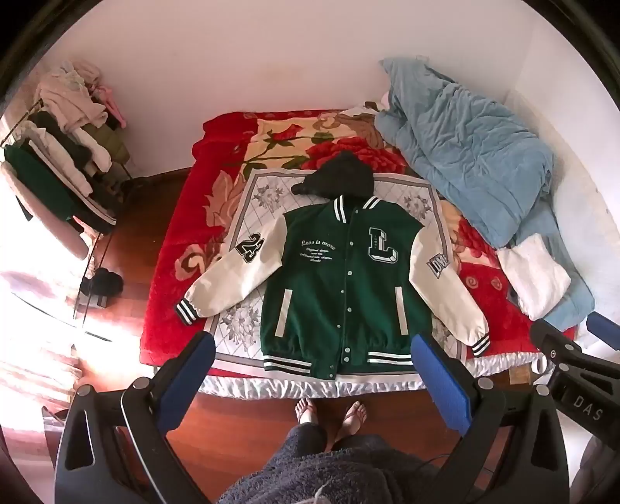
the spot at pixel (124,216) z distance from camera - 1.546 m
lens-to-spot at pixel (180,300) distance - 0.753 m
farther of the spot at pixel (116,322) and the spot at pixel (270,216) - the spot at pixel (116,322)
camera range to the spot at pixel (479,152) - 0.835 m
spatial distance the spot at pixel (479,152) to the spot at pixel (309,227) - 0.903 m
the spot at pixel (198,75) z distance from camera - 0.953 m
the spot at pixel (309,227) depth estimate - 0.913 m
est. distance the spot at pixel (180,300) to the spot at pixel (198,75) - 1.267 m
